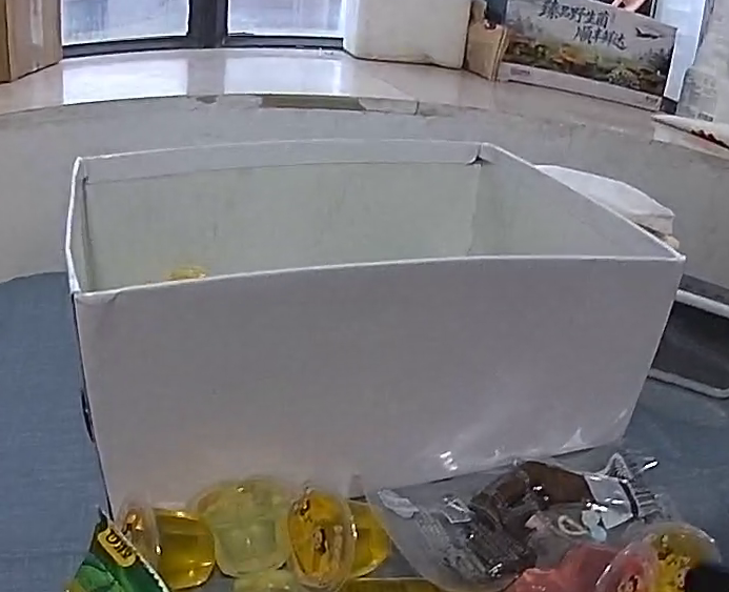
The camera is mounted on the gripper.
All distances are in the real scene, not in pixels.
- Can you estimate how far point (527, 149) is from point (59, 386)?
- 18.7 in
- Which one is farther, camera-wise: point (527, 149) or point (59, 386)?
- point (527, 149)
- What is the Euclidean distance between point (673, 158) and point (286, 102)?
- 16.5 in
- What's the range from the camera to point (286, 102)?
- 21.7 in
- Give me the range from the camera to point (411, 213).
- 18.5 in
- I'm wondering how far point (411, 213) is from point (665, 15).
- 35.1 in
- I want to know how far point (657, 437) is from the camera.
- 14.3 in
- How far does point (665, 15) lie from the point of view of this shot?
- 40.2 in
